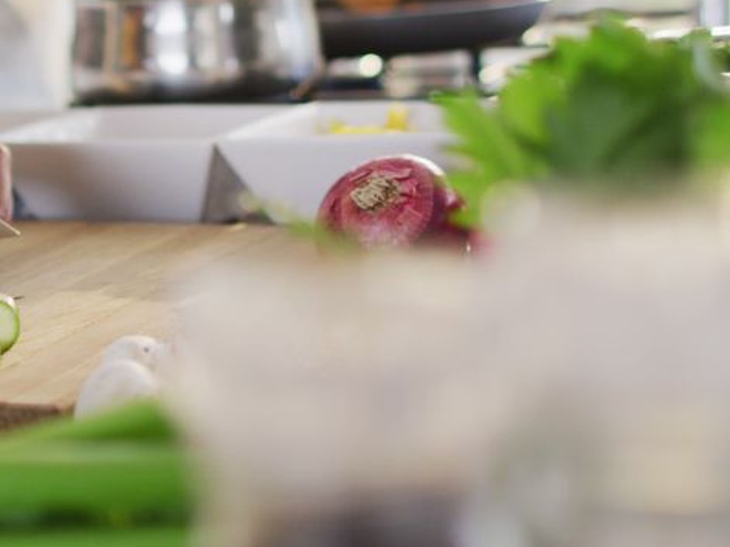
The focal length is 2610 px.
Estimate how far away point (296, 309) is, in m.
0.902
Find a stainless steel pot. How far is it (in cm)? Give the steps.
Pixel: (194, 42)
Edge pixels: (73, 51), (318, 31)
Size in the image = √((318 − 73)² + (51 − 31)²) = 246 px
Physical size ≈ 19.4 cm
Depth = focal length × physical size ÷ size in the image = 2610 × 19.4 ÷ 246 = 205.8 cm
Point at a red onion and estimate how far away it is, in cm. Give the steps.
Pixel: (394, 205)
Edge pixels: (321, 200), (464, 206)
Size in the image = √((464 − 321)² + (206 − 200)²) = 143 px
Physical size ≈ 7.8 cm
Depth = focal length × physical size ÷ size in the image = 2610 × 7.8 ÷ 143 = 142.4 cm
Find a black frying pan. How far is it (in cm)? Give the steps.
Pixel: (431, 24)
Edge pixels: (321, 36), (546, 8)
Size in the image = √((546 − 321)² + (36 − 8)²) = 227 px
Physical size ≈ 19.2 cm
Depth = focal length × physical size ÷ size in the image = 2610 × 19.2 ÷ 227 = 220.8 cm
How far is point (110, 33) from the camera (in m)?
2.088
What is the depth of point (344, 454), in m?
0.901
